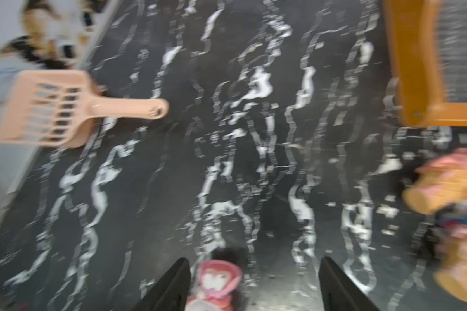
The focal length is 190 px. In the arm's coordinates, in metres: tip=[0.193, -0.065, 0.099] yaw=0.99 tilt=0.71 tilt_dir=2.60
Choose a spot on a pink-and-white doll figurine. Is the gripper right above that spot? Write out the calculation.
Pink-and-white doll figurine: at (215, 287)
Going straight down, the gripper lands at: (259, 239)
Error right in the picture ≈ -0.035 m
Error up in the picture ≈ -0.029 m
Picture right, in the arm's axes = (cos(yaw), sin(yaw)) = (cos(0.99), sin(0.99)) = (0.549, 0.836)
Picture up, in the arm's axes = (-sin(yaw), cos(yaw)) = (-0.836, 0.549)
Move = error right * picture right + error up * picture up = -0.035 * (0.549, 0.836) + (-0.029) * (-0.836, 0.549) = (0.005, -0.045) m
Target = tip + move = (0.193, -0.065) + (0.005, -0.045) = (0.198, -0.110) m
Length of the move = sqrt(0.005^2 + (-0.045)^2) = 0.045 m
Lined up (within 0.02 m)? 0.045 >= 0.02, so no
